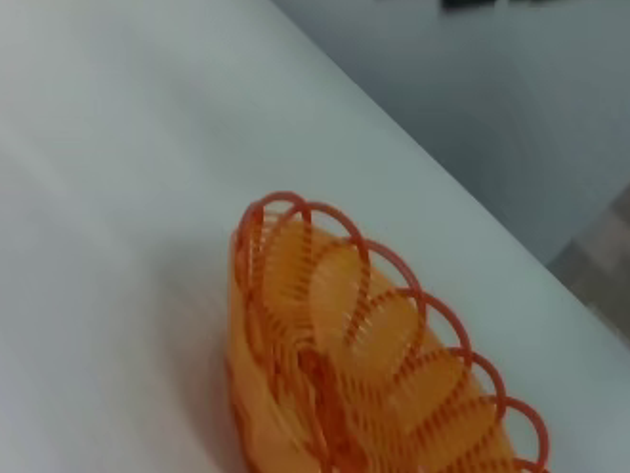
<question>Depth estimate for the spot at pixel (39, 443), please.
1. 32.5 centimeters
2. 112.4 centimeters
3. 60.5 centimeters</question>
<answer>1. 32.5 centimeters</answer>
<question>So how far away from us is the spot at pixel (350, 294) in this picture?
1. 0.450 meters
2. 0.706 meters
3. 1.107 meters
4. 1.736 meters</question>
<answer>1. 0.450 meters</answer>
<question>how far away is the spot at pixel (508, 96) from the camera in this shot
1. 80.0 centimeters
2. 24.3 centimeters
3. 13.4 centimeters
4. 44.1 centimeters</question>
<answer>1. 80.0 centimeters</answer>
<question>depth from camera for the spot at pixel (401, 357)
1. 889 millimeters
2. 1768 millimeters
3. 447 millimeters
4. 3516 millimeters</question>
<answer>3. 447 millimeters</answer>
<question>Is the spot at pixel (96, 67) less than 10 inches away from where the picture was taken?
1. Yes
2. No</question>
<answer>2. No</answer>
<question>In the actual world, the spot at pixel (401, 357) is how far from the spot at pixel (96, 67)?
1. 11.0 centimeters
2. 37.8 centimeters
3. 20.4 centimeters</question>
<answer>3. 20.4 centimeters</answer>
